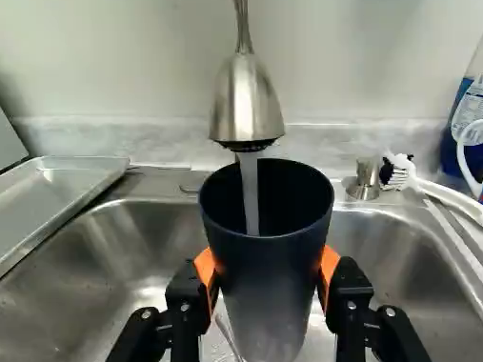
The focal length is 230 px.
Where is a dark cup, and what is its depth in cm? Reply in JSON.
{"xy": [269, 270], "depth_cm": 11.0}
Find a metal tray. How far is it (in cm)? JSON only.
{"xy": [8, 215], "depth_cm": 35.2}
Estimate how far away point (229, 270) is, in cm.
11.7
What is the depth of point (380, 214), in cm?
34.5
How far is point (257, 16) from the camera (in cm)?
34.7
